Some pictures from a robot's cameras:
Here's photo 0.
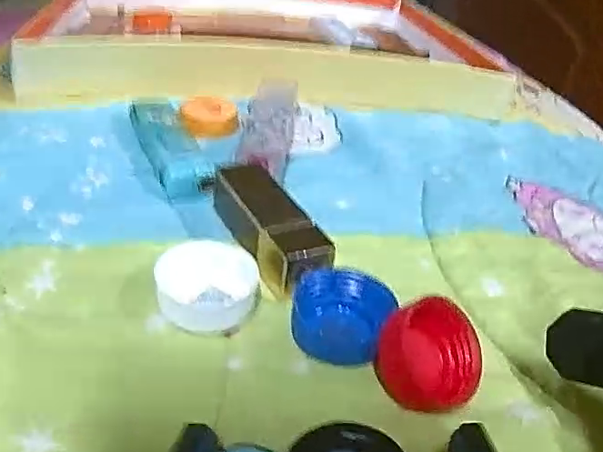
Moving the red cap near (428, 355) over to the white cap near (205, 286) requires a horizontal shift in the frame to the left.
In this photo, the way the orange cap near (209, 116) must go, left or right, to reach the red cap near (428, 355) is right.
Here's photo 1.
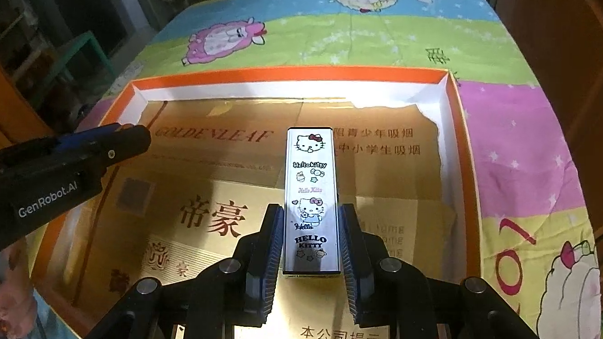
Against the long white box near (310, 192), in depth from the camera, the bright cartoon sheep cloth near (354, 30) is farther.
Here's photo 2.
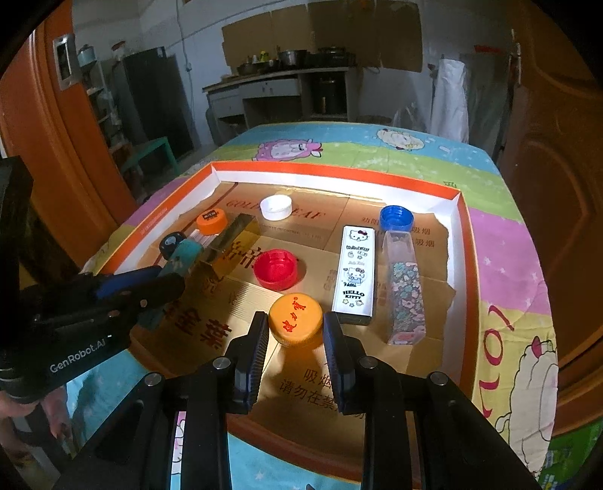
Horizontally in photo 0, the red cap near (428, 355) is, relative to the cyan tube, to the right.
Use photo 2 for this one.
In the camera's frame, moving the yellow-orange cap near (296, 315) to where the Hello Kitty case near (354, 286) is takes 37 millimeters right, 12 millimeters up and 24 millimeters forward.
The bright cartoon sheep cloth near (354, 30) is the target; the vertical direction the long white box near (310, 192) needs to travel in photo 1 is up.
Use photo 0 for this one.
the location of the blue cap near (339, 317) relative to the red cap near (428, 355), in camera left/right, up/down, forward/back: 22 millimeters left, 9 millimeters up and 12 millimeters forward
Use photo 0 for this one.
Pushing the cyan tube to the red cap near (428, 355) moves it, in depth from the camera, closer
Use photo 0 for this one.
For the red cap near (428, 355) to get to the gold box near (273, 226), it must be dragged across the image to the left.
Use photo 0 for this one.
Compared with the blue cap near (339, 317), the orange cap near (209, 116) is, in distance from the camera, farther.
